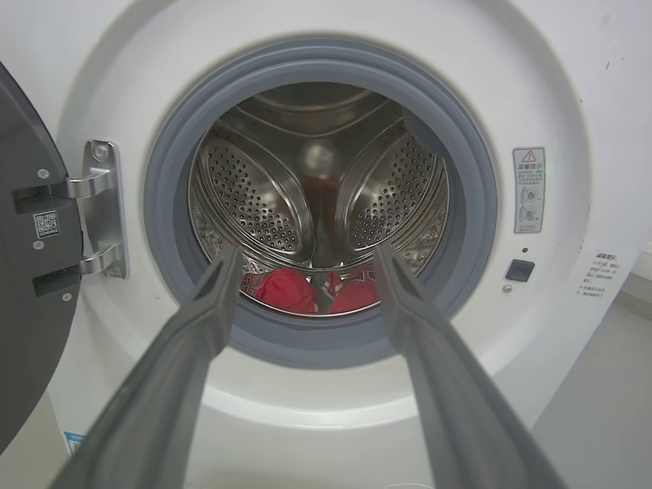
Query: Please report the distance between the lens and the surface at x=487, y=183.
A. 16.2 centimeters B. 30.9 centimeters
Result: B. 30.9 centimeters
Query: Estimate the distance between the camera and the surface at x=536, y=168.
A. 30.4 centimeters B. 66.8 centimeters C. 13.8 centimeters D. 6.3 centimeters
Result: A. 30.4 centimeters
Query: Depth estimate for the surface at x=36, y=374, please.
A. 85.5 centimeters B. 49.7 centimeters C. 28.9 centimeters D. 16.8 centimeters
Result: C. 28.9 centimeters
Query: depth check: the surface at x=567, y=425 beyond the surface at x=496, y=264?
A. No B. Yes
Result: B. Yes
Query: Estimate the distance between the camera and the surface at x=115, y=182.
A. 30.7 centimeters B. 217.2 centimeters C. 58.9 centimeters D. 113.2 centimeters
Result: A. 30.7 centimeters
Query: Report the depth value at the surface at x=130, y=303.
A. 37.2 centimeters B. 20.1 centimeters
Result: A. 37.2 centimeters
